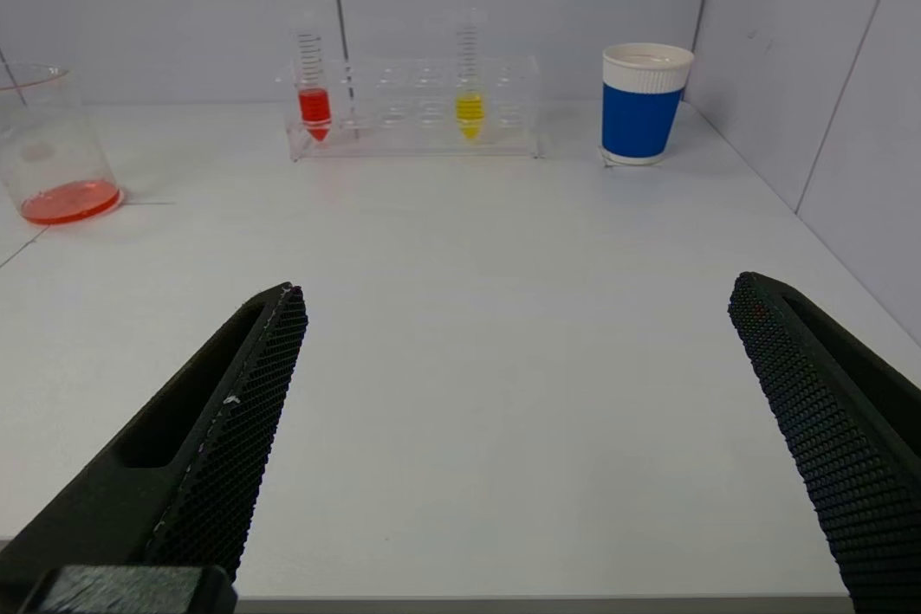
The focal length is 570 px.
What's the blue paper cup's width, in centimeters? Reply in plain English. The blue paper cup is roughly 6.2 cm across.
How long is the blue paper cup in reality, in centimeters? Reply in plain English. The longest measurement of the blue paper cup is around 11.1 cm.
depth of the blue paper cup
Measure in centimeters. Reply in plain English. The image puts the blue paper cup at a depth of 45.5 cm.
